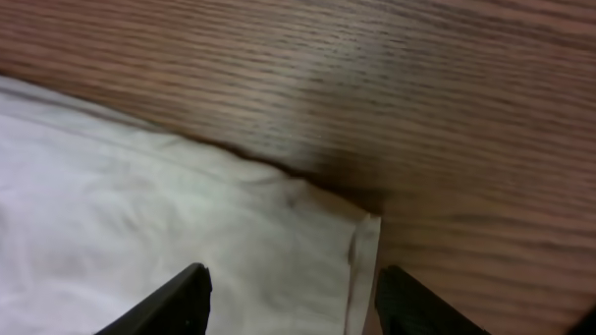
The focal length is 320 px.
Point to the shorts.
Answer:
[130, 205]

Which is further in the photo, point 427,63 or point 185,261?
point 185,261

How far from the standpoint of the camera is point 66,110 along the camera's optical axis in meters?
0.159

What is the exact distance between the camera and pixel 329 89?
0.158 m

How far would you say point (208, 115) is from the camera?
165 mm

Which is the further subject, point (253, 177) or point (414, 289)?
point (253, 177)

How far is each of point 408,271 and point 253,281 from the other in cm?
8.5

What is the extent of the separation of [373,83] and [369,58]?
0.040 feet

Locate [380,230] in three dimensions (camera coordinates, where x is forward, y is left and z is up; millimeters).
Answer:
(168, -43, -33)

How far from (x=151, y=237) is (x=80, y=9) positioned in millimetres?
125

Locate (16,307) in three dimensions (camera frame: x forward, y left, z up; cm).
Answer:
(17.7, 15.9, -8.0)

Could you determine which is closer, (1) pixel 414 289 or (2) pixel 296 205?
(1) pixel 414 289

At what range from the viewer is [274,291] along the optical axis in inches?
7.06

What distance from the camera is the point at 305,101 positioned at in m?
0.160

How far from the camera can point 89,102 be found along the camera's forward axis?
16.6 centimetres

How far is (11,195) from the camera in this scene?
170 mm

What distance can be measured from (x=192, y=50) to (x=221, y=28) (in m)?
0.018

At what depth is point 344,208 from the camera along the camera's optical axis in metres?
0.168
